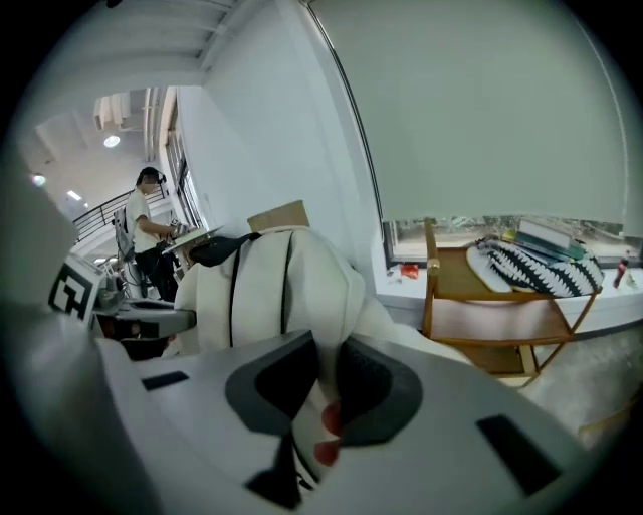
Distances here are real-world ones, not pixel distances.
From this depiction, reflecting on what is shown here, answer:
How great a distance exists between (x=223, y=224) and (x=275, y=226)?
3.550 feet

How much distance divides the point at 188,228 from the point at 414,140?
3366 mm

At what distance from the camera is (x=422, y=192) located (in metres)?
0.670

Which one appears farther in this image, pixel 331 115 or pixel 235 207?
pixel 235 207

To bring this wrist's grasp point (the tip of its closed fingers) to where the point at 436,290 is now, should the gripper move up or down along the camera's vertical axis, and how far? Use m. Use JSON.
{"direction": "down", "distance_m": 0.043}

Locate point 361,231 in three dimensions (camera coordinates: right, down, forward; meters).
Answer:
(0.178, -0.121, 0.722)

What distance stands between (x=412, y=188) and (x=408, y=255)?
468 mm

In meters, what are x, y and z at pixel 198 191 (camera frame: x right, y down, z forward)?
(-1.876, -0.968, 1.768)

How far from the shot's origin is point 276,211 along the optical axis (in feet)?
3.322

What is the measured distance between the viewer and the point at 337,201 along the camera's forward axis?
75.8cm

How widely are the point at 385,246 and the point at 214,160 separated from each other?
181.2 cm

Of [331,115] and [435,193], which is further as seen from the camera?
[435,193]

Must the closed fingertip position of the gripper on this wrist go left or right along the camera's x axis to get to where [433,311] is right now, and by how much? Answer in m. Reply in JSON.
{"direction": "right", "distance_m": 0.478}

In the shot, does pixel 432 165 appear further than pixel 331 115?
Yes

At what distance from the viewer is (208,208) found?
5.791ft

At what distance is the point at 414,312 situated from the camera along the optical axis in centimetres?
77.5

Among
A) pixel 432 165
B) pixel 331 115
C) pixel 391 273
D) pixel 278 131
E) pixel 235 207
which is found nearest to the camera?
pixel 331 115

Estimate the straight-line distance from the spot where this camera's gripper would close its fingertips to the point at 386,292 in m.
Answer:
0.843

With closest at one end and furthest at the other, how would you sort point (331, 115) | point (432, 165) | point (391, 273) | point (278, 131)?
point (331, 115) < point (432, 165) < point (278, 131) < point (391, 273)

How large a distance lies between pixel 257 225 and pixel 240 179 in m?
0.428

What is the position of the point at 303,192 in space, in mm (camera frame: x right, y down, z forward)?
(-121, -374, 841)

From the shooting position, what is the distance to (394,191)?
0.748 meters

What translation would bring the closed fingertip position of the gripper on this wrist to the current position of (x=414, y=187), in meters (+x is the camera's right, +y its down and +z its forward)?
(0.474, -0.413, 0.576)

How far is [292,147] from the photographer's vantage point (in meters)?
0.733

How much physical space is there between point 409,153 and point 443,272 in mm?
597

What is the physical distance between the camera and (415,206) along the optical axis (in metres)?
0.723

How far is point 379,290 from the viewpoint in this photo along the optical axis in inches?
34.55
